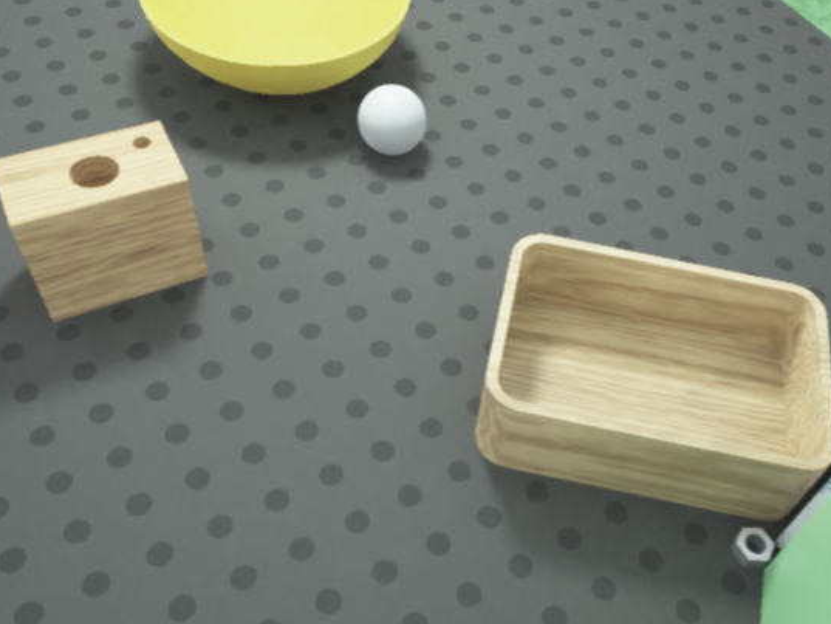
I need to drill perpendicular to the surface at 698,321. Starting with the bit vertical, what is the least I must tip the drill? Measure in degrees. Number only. 90
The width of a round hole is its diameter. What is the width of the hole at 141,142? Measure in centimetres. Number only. 1
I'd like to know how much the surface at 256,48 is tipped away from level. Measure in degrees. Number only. 0
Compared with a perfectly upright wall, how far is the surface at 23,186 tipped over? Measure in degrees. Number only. 90
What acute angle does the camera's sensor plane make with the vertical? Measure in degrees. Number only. 51
